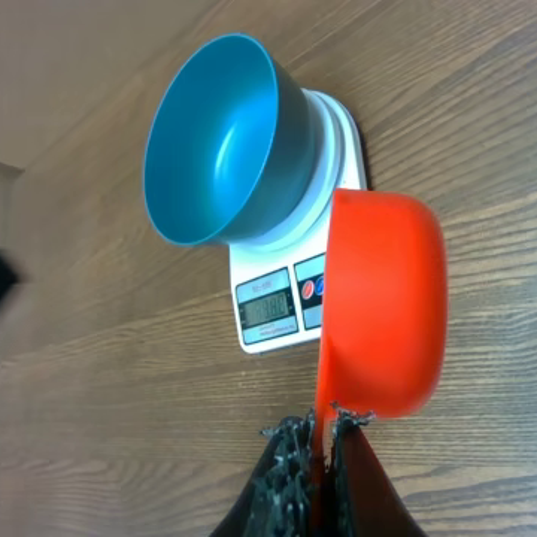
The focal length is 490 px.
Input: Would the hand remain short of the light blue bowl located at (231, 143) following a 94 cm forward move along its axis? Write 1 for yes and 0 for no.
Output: 0
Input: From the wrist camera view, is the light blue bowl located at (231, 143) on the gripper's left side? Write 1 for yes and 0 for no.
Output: 1
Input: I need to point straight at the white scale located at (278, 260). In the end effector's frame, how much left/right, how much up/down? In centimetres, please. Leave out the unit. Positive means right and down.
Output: -4.7, 9.4
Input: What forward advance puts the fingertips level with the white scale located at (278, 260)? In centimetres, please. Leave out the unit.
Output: 30.3
